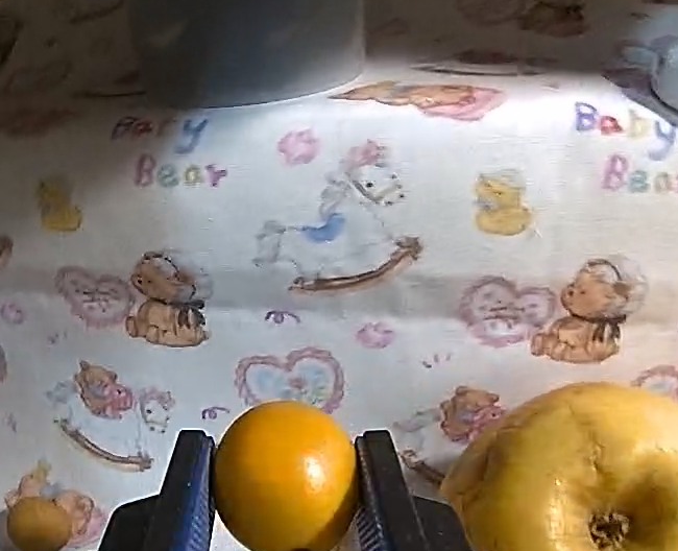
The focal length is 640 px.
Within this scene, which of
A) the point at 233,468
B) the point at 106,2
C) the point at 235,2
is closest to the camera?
the point at 233,468

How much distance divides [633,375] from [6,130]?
21.9cm

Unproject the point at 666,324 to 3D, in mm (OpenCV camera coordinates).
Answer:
(102, 15, 181)

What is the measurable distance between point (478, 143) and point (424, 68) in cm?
5.5

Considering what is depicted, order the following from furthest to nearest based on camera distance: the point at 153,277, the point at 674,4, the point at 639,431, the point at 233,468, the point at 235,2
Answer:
the point at 674,4, the point at 153,277, the point at 235,2, the point at 639,431, the point at 233,468

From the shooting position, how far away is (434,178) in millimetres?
168

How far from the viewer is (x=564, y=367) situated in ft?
0.63

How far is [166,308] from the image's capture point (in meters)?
0.20

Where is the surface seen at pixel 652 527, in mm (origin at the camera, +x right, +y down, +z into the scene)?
(70, 55, 122)

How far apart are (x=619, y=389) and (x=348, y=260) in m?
0.08

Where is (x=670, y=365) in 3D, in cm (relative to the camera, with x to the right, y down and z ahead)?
(10.9, 2.9, 18.8)

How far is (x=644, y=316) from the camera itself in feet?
0.59

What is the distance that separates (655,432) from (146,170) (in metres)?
0.15

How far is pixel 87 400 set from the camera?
22.3 centimetres

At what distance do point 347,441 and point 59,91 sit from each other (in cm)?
19.5

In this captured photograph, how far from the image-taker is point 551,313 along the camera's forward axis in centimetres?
18.4

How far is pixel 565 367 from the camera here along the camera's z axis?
7.59 inches

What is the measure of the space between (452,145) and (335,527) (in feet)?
0.33

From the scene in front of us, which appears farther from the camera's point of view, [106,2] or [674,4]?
[106,2]

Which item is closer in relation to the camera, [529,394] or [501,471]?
[501,471]

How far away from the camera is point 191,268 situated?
0.19m

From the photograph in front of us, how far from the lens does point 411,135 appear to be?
0.545 feet

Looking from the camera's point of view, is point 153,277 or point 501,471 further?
point 153,277
